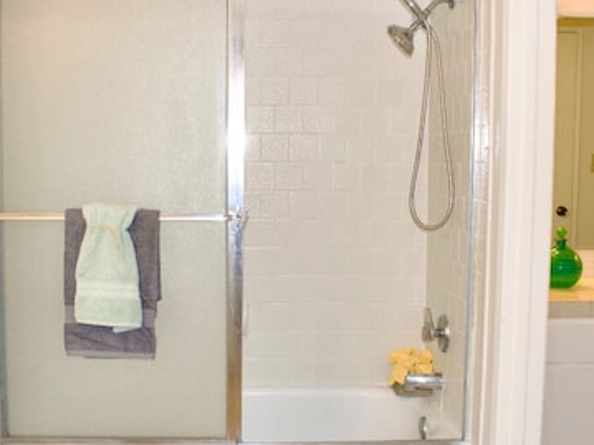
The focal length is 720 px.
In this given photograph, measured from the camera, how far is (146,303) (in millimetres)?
2356

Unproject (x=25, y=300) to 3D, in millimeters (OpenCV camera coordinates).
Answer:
(-910, 260, 2399)

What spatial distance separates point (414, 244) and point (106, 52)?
1.61 metres

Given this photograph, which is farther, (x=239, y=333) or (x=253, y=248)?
(x=253, y=248)

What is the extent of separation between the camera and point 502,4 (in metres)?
2.10

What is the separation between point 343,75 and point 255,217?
2.44 feet

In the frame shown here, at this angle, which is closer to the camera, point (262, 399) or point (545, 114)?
point (545, 114)

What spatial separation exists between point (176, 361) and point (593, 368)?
164cm

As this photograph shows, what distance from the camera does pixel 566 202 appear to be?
3329 mm

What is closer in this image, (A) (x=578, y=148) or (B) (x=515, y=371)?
(B) (x=515, y=371)

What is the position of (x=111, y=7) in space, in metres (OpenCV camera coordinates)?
(-0.61, -0.71, 2.33)

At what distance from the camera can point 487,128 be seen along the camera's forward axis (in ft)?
7.46

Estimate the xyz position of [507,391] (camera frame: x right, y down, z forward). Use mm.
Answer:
(615, 494, 2149)

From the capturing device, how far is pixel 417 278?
10.8 ft

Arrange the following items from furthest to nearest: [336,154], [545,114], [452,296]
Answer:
1. [336,154]
2. [452,296]
3. [545,114]

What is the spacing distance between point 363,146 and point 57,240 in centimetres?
143

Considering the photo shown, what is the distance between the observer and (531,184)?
206 centimetres

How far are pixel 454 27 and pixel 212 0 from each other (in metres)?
0.92

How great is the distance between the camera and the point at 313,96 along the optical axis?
10.4 ft

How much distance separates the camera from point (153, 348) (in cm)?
239

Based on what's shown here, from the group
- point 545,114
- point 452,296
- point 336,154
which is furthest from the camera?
point 336,154

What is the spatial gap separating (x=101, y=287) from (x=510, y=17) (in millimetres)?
1489

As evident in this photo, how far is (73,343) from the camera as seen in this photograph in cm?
238
